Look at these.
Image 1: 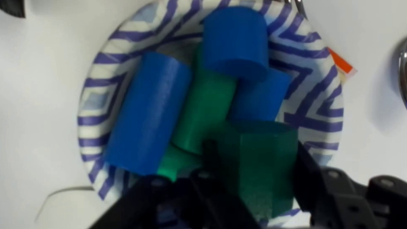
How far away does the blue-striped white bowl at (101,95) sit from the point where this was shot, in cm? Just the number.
15.6
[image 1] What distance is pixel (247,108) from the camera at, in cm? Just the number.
17.4
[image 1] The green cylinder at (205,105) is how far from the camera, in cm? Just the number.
16.5
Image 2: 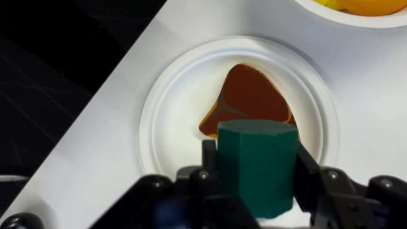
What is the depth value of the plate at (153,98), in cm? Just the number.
24.0
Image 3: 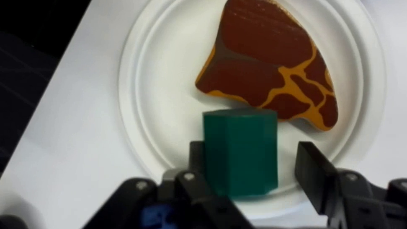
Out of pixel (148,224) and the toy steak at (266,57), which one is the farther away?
toy steak at (266,57)
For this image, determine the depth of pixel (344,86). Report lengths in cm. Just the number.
18.3
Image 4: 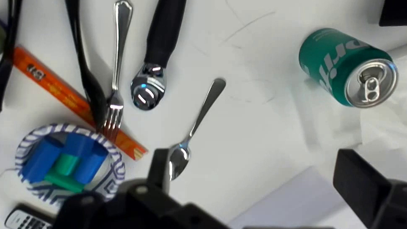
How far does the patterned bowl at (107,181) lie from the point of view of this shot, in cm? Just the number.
46.3
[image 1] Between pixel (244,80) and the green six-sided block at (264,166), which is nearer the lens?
green six-sided block at (264,166)
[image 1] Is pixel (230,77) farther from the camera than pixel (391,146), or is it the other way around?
pixel (391,146)
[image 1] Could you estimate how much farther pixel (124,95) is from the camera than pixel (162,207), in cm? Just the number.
5.8
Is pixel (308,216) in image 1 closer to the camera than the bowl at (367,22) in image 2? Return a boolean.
False
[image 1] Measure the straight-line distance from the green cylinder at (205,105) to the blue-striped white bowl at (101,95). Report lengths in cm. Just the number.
5.5
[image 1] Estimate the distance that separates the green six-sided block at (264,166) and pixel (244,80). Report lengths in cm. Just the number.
5.4
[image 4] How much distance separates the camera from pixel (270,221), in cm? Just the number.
49.6
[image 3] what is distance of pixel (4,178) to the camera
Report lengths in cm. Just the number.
20.0
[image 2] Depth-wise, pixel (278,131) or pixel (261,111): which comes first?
pixel (278,131)
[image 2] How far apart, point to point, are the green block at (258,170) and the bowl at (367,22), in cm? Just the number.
13.3
